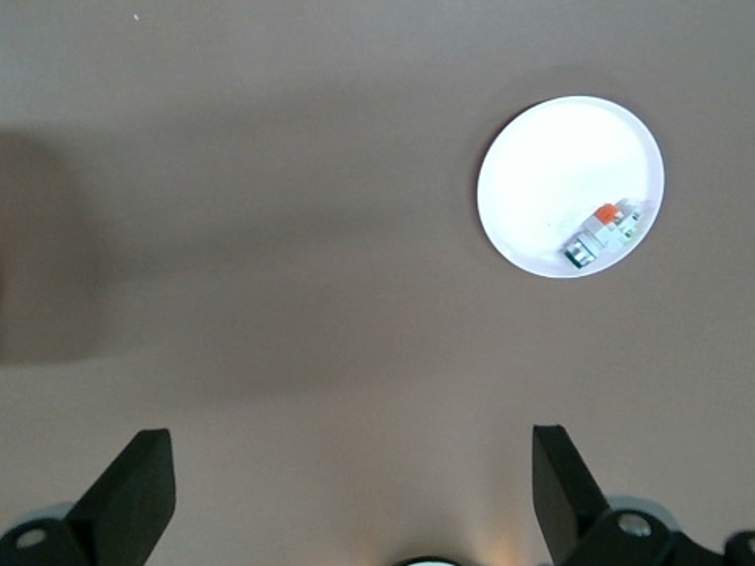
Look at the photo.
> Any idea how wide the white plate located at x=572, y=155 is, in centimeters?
I'd put it at 18.4 cm.
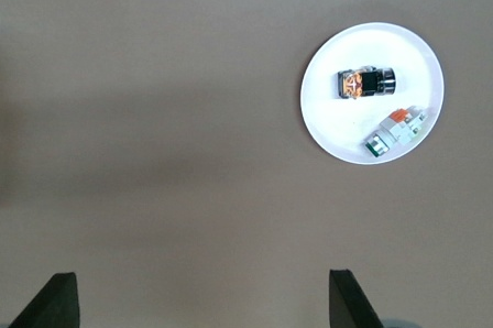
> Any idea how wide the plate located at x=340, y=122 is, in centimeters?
I'd put it at 18.6 cm.
